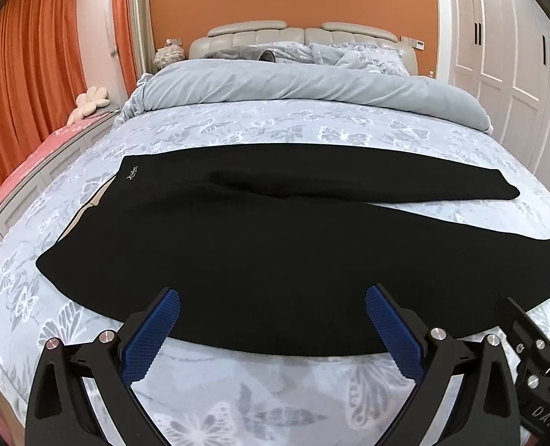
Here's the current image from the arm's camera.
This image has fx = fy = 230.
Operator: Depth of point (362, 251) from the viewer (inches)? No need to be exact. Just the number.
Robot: 9
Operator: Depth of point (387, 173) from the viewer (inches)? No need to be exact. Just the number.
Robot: 13
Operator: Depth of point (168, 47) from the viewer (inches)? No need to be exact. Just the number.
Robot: 59
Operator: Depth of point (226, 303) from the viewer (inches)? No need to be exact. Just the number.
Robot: 8
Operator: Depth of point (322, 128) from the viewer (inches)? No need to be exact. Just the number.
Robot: 21
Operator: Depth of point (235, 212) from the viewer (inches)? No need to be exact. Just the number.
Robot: 11
